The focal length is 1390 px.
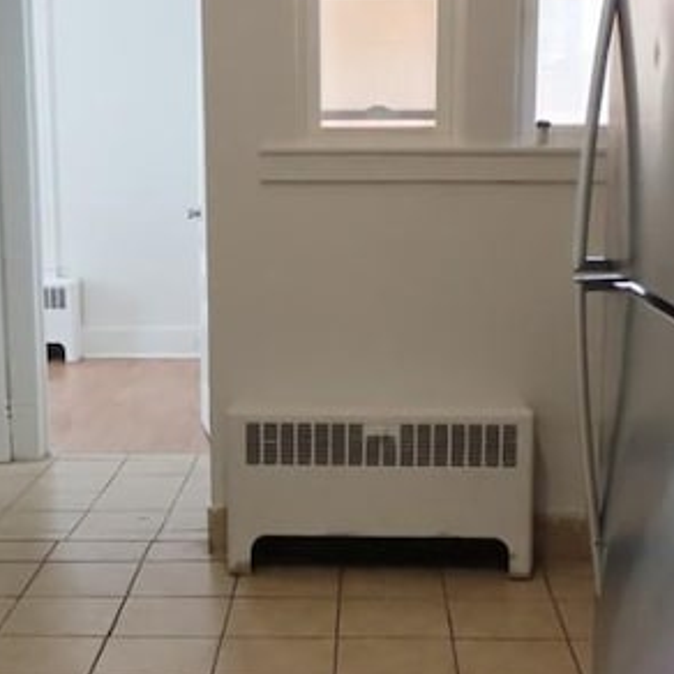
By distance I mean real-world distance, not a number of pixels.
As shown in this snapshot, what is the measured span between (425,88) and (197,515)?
68.7 inches

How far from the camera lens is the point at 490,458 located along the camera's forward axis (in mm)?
4356

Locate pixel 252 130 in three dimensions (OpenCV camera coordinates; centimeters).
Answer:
(-27, -64, 441)

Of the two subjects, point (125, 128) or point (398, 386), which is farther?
point (125, 128)

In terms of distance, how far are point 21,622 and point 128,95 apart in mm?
5228

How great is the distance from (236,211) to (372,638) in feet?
4.74

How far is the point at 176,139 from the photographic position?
28.4 feet

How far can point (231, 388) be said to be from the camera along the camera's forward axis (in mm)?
4518

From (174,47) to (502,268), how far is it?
15.4ft

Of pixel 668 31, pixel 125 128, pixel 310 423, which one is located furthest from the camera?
pixel 125 128

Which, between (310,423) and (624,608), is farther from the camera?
(310,423)

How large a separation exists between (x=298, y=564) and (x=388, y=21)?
176 cm

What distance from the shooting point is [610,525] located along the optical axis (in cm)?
225

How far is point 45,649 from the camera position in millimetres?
3738

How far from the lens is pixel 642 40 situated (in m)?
2.02

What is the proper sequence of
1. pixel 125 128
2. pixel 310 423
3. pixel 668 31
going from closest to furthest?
pixel 668 31 < pixel 310 423 < pixel 125 128

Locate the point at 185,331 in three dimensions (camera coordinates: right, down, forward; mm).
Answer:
(-952, -33, 8747)

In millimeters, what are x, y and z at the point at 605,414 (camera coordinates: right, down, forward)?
(441, 128, 2281)

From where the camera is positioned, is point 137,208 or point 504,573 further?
point 137,208

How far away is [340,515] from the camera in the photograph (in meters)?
4.39

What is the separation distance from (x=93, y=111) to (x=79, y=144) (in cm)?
22

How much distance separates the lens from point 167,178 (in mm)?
8676

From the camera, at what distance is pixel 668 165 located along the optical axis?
1.87m
